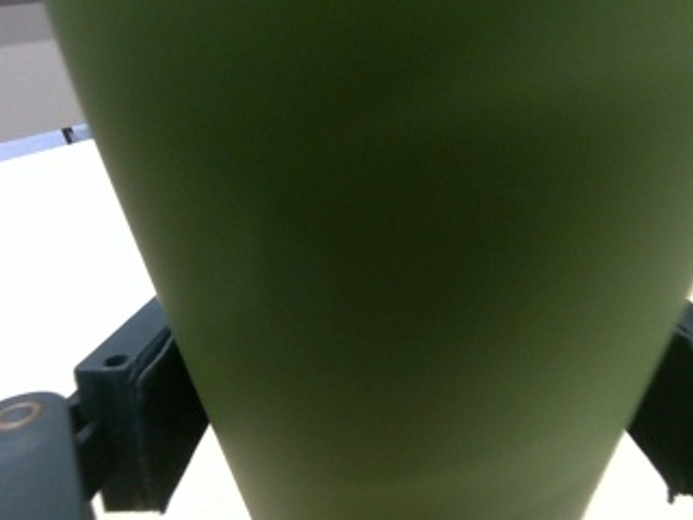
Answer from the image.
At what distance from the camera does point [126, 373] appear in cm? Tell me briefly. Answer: It's 6.5cm away.
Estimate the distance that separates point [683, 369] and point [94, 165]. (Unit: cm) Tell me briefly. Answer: It comes to 39.5cm.
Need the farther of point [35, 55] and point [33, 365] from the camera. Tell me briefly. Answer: Point [35, 55] is more distant.
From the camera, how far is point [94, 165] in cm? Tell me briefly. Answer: It's roughly 36.7cm from the lens.
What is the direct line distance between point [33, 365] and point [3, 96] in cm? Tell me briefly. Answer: 142.9cm
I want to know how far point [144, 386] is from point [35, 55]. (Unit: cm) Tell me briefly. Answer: Roughly 157.3cm.
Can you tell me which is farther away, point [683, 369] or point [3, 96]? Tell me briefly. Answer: Point [3, 96] is farther.
